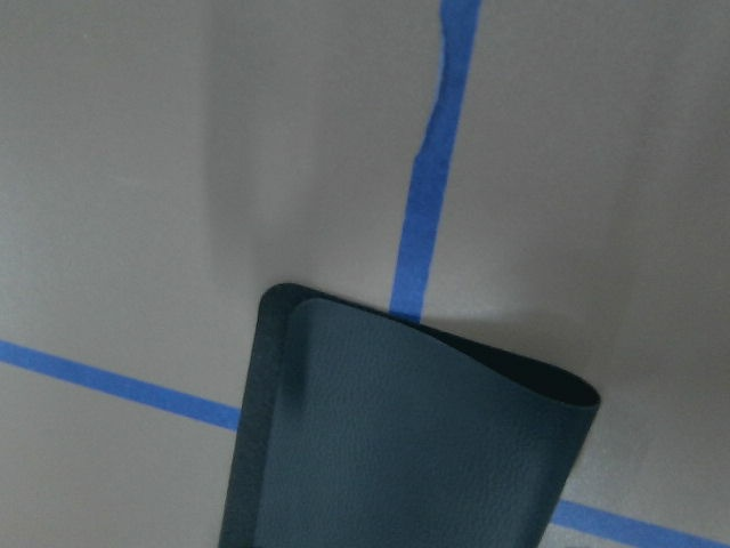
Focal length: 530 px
The camera sees the spot at (128, 298) at a depth of nineteen centimetres.
The camera is separated from the spot at (454, 216) by fifteen centimetres.
The z-distance from the camera to the spot at (283, 156) is sixteen centimetres.
Depth comparison of the spot at (367, 297) and the spot at (10, 204): the farther is the spot at (10, 204).
The distance of the spot at (633, 227) from the spot at (367, 297) is about eight centimetres.
